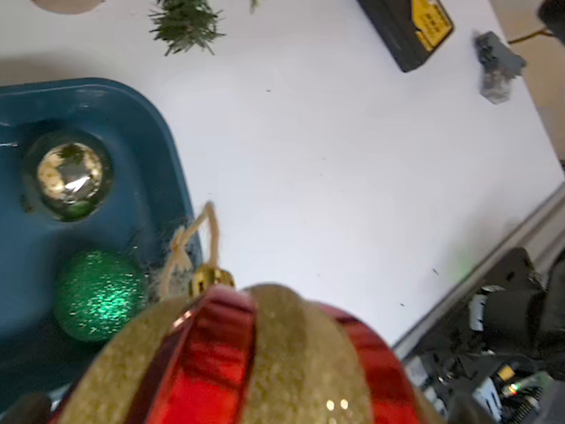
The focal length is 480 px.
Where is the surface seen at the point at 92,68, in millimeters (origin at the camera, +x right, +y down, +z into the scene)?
(-148, -105, 350)

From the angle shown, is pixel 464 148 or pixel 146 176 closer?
pixel 146 176

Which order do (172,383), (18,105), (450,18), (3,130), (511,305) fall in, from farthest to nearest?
(450,18)
(511,305)
(3,130)
(18,105)
(172,383)

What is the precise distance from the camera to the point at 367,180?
0.48 meters

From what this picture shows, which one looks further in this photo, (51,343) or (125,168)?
(125,168)

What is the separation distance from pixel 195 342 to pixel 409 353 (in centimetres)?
43.2

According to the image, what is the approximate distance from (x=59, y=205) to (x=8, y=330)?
8.4 cm

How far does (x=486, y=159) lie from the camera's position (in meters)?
0.58

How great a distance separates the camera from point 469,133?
0.57 m

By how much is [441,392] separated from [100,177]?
36.6 cm

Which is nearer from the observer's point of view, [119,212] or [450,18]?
[119,212]

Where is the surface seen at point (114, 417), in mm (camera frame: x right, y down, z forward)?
(-24, 27, 71)

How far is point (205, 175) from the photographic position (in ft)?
1.28

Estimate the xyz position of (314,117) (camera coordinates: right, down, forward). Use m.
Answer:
(0.029, -0.087, 0.455)

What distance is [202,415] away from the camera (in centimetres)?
6.9

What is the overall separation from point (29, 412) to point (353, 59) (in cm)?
46.4

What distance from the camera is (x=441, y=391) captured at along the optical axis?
1.580 ft

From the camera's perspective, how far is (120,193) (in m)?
0.35

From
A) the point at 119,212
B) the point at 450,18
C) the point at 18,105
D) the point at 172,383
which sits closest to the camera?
the point at 172,383

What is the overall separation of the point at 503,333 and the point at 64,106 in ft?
1.41

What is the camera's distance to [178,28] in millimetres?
218

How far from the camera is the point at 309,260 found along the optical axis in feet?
1.43

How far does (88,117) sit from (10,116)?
5.1 centimetres
